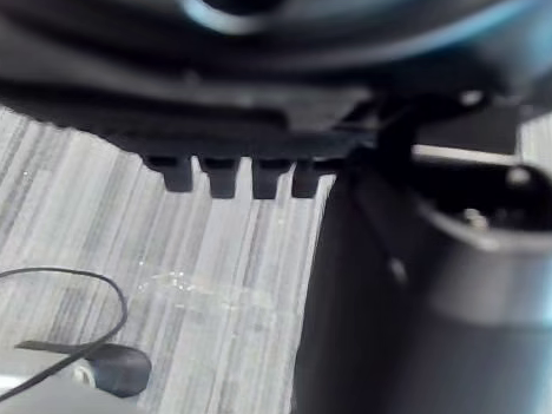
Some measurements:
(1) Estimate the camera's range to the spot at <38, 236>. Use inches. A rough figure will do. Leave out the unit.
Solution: 22
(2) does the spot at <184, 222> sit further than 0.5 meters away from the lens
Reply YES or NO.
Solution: YES
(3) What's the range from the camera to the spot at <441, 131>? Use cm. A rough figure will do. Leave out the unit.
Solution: 5
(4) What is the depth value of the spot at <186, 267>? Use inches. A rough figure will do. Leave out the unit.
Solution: 23
